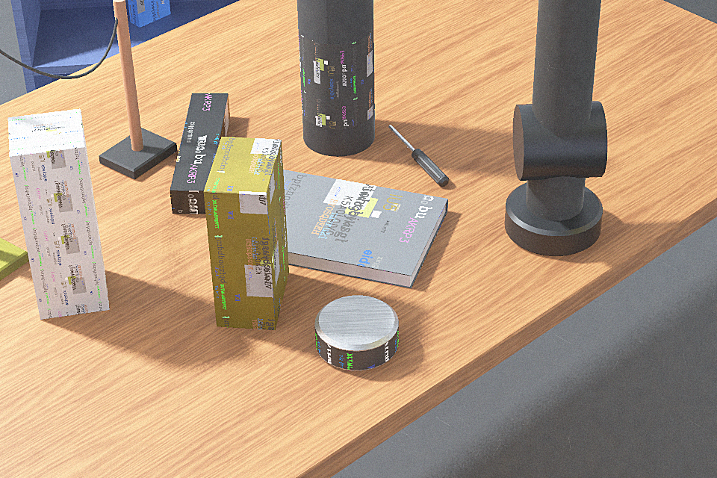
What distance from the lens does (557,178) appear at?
164.5cm

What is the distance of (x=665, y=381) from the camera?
260.4 cm

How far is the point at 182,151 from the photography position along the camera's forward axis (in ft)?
5.90

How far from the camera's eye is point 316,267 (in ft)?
5.49

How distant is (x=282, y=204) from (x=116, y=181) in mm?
300

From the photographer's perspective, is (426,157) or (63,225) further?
(426,157)

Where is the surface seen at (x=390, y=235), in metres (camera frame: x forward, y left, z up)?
(1.690, -0.035, 0.004)

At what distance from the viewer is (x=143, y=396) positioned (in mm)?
1519

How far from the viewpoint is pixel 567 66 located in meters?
1.56

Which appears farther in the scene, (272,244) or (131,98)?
(131,98)

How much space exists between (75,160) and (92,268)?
0.447 feet

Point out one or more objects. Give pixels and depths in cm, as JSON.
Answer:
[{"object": "screwdriver", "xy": [424, 161], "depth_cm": 180.9}, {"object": "book", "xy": [359, 228], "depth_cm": 170.1}]

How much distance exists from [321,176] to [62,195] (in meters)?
0.36

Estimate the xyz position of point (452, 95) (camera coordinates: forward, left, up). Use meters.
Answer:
(1.948, -0.119, 0.181)

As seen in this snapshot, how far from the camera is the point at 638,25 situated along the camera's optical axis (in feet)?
6.83

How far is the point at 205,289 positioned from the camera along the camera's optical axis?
64.97 inches

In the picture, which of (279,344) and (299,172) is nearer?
(279,344)

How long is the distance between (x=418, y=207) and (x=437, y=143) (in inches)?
6.26
